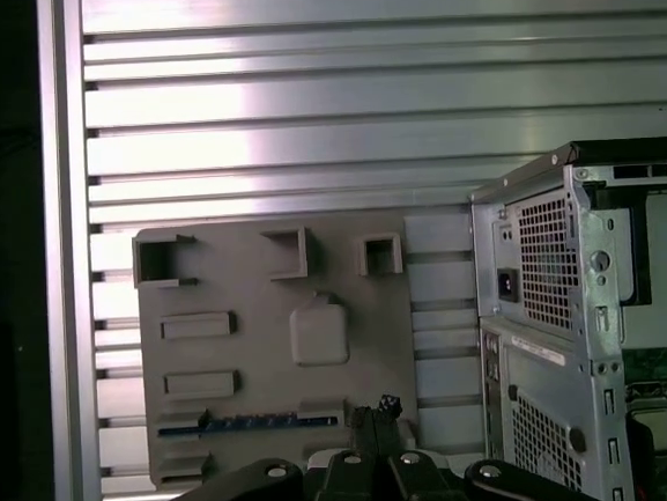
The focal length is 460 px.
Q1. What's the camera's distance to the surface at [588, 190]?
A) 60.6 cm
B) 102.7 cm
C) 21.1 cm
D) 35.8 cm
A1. C

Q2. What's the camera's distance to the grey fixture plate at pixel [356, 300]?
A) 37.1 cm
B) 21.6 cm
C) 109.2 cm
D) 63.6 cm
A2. A

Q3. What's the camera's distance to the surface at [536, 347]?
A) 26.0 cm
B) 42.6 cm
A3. A

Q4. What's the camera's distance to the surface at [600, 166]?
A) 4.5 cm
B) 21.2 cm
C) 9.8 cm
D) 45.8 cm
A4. B

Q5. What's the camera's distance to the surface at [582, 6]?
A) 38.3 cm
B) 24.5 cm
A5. A

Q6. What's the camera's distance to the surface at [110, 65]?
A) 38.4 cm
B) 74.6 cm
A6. A

